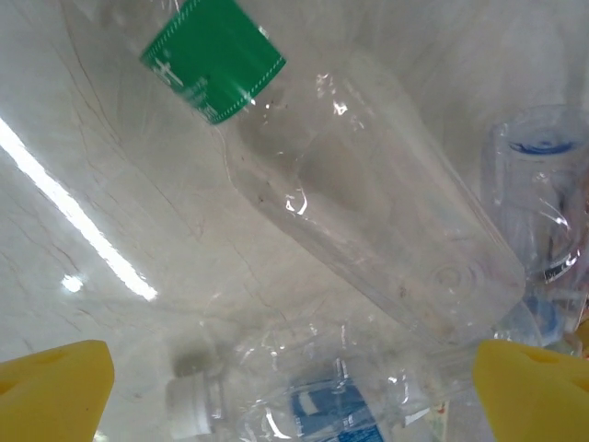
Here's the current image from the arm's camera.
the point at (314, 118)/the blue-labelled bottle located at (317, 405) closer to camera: The point at (314, 118).
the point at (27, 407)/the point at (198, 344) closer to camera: The point at (27, 407).
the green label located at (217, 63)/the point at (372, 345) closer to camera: The green label located at (217, 63).
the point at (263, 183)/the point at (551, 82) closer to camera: The point at (263, 183).
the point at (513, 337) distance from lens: 0.261 meters.
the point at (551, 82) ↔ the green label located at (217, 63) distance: 0.192 meters.
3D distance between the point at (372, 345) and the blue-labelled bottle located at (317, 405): 0.058 meters.
